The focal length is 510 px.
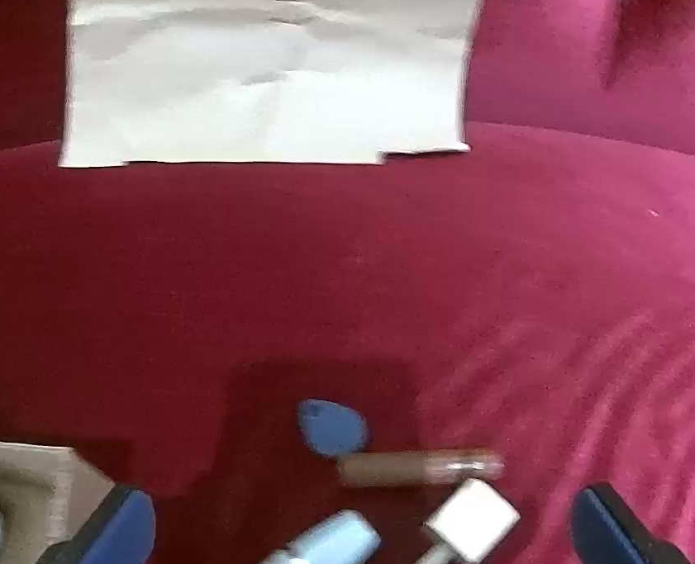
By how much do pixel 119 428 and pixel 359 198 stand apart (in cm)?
20.4

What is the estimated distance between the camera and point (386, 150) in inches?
14.16

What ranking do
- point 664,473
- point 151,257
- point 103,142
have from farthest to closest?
point 103,142 > point 151,257 > point 664,473

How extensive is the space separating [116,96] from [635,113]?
441mm

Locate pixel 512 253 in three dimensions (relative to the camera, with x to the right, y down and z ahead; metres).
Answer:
(0.103, -0.019, 0.308)

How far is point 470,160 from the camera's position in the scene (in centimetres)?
36.2

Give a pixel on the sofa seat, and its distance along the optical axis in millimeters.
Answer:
[624, 347], 270 millimeters

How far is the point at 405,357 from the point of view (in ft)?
0.867

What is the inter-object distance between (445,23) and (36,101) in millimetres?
350

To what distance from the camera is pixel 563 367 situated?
0.861 feet

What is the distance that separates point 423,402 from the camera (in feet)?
0.819

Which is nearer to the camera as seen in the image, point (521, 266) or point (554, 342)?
point (554, 342)

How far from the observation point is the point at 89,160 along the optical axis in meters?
0.354

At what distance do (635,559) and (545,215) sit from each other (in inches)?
11.43

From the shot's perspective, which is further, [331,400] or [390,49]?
[390,49]

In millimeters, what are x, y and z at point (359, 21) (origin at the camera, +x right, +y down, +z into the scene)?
(8, -197, 347)

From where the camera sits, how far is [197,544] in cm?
20.6

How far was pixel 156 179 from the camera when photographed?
1.130 ft
